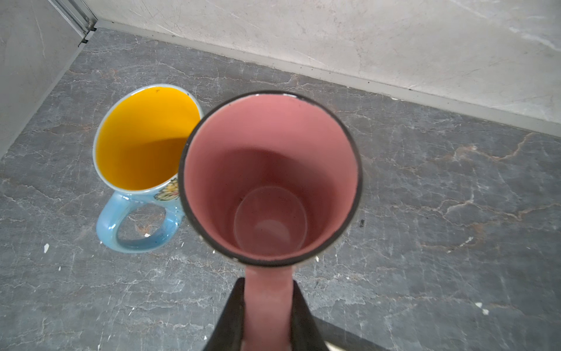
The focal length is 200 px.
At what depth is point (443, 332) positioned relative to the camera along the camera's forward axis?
19.4 cm

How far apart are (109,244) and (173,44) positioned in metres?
0.314

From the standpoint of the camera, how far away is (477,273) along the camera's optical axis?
20.6 cm

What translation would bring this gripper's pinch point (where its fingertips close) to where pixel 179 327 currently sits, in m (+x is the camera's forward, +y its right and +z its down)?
(0.116, -0.093, 0.102)

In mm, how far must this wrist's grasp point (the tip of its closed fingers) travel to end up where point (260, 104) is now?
87

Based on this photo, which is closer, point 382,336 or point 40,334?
point 382,336

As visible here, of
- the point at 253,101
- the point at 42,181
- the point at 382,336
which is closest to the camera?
the point at 253,101

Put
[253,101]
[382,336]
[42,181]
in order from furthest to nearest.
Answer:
[42,181] > [382,336] > [253,101]

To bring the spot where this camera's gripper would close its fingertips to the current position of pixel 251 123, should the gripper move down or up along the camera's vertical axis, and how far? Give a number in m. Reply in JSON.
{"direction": "up", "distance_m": 0.078}

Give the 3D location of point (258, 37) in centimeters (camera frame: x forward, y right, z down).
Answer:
(30.6, -1.4, -20.0)

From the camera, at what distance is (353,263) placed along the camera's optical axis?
21.7cm

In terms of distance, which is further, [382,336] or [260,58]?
[260,58]

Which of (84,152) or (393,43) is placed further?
(84,152)

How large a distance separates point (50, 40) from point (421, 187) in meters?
0.653

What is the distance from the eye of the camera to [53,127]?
0.300 metres

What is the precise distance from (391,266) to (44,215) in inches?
17.09

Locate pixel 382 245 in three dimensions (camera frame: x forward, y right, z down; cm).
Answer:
(22.0, 12.8, 7.4)

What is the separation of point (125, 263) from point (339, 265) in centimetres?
24.9

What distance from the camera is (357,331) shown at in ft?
0.653

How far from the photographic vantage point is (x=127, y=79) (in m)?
0.317

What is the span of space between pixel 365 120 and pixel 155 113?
24.9cm

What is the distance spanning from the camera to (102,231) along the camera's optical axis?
14.5 cm

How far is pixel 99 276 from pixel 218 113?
0.850ft

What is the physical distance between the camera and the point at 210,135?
0.106 metres

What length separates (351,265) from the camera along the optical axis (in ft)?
0.711

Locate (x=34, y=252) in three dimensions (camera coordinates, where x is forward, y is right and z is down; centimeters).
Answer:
(24.6, -29.2, 9.1)

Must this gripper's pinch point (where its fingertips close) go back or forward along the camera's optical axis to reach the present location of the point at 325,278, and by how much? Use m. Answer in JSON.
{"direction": "forward", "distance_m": 0.120}
